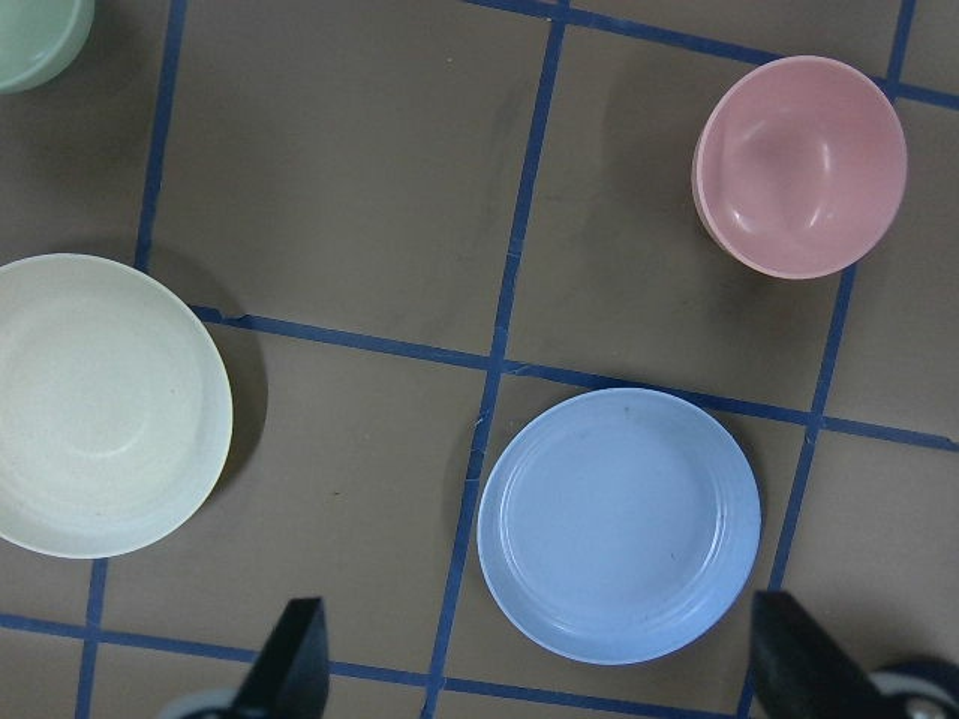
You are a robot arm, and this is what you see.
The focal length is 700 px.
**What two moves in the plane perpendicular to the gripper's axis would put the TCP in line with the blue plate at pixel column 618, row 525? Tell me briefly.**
Move 86 millimeters to the right and 102 millimeters down.

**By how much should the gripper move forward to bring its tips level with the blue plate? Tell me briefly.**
341 millimeters or so.

